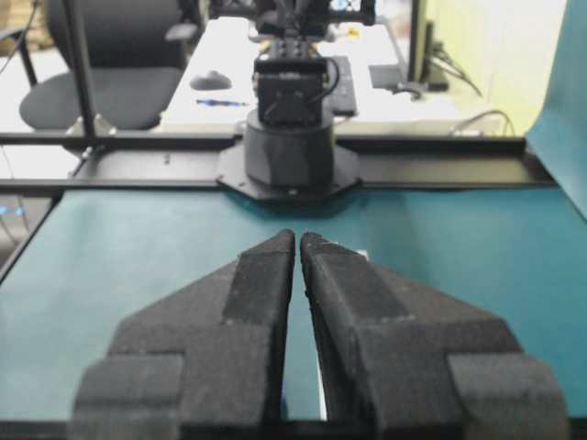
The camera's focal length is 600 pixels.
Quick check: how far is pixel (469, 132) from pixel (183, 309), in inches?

40.4 inches

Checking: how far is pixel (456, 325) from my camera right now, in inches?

3.5 inches

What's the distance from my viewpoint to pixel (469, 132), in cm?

105.0 centimeters

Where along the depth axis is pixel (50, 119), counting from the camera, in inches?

71.2 inches

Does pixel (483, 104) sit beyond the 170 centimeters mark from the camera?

No

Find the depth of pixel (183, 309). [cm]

9.7 centimeters

